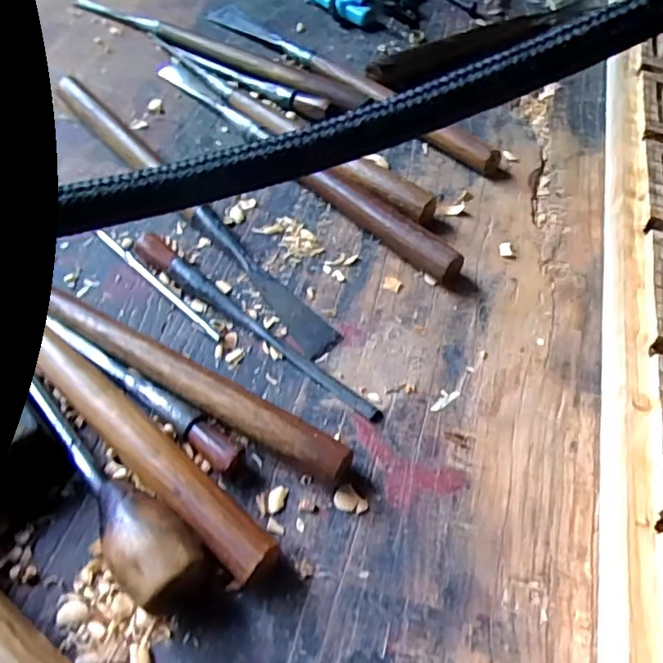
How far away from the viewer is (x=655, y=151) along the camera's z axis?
34.4 centimetres

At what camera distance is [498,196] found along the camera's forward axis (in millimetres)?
354

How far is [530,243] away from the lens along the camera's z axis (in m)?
0.331

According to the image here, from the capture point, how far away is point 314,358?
0.276 m

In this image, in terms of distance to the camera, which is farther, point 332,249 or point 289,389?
point 332,249

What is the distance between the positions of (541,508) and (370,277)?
0.140 metres

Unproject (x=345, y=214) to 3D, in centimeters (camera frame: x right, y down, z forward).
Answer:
(0.8, -6.7, 33.1)

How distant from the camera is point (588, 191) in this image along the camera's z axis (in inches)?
14.26

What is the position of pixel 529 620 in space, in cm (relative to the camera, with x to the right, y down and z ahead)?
(7.3, 10.6, 21.5)

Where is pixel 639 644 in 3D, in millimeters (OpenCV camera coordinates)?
(102, 103, 193)

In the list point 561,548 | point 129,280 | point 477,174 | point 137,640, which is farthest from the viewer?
point 477,174

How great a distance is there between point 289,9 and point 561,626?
470 mm

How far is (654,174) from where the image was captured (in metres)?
0.332

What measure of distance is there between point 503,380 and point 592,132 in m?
0.224

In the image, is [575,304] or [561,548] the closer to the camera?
[561,548]

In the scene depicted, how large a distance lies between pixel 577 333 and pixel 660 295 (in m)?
0.041

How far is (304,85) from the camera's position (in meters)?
0.389

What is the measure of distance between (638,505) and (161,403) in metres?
0.193

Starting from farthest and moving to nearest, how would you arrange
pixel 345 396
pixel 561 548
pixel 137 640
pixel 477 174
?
1. pixel 477 174
2. pixel 345 396
3. pixel 561 548
4. pixel 137 640

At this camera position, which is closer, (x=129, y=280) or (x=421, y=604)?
(x=421, y=604)

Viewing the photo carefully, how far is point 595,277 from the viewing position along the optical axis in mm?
319

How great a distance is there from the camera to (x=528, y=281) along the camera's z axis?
315 millimetres

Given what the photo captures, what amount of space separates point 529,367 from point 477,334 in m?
0.029
